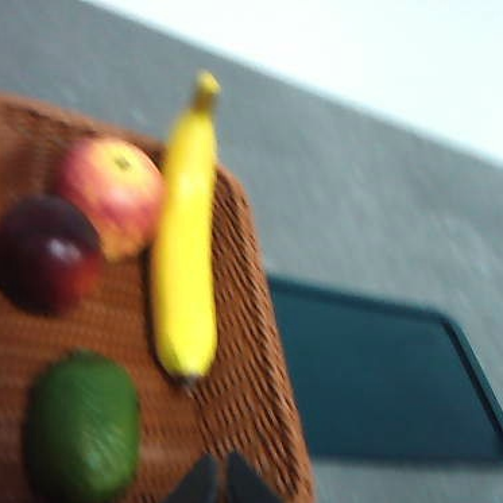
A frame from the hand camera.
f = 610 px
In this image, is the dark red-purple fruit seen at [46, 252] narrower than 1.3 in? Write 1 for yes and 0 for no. 0
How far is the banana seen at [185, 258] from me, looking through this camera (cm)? 38.8 cm
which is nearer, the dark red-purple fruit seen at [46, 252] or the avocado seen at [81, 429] the avocado
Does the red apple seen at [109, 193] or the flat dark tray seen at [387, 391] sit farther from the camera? the flat dark tray
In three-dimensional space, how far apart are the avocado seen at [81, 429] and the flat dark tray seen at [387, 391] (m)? 0.284 m
